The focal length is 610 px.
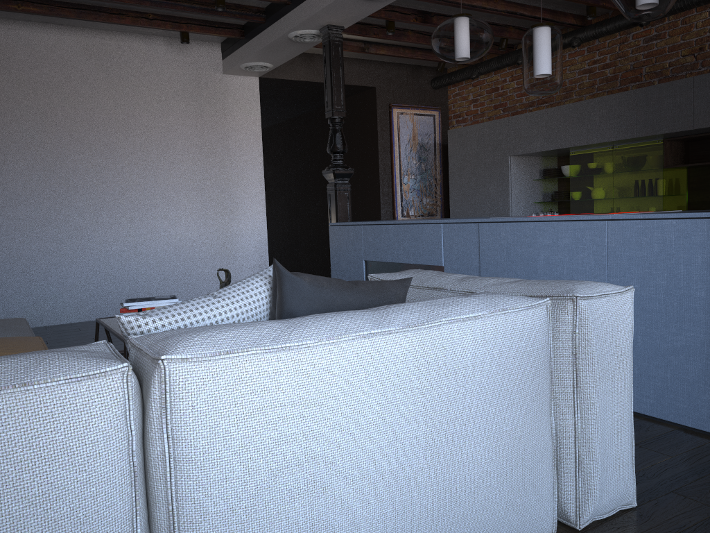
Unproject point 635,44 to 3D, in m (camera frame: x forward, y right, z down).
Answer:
(5.67, 2.59, -2.08)

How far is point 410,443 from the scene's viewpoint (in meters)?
1.33

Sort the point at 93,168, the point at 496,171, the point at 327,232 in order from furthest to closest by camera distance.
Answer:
the point at 327,232 → the point at 496,171 → the point at 93,168

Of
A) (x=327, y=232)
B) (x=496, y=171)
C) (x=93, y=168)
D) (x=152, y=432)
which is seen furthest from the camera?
(x=327, y=232)

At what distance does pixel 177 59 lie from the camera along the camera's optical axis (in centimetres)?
615

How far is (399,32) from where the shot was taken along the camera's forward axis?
6.10 m

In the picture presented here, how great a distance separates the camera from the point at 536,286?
1794 millimetres

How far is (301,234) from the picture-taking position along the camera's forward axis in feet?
30.9

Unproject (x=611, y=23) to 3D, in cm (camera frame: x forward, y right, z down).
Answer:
(556, 232, -223)

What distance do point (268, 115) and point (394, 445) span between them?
327 inches

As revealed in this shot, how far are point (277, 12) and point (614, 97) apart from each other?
2904mm

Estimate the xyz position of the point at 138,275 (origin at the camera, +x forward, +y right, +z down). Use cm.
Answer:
(607, -214, 5)

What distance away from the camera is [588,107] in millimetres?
5340

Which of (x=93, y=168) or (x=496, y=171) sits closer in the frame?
(x=93, y=168)

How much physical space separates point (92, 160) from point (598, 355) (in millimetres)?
5345

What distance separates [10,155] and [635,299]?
524 centimetres

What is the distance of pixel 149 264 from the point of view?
612 centimetres

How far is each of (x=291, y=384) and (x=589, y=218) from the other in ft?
6.35

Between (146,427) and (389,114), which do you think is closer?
(146,427)

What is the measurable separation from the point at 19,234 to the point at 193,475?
523 centimetres

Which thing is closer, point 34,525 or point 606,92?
point 34,525

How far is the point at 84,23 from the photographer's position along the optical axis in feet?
18.3

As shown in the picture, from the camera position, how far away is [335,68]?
4.91 meters
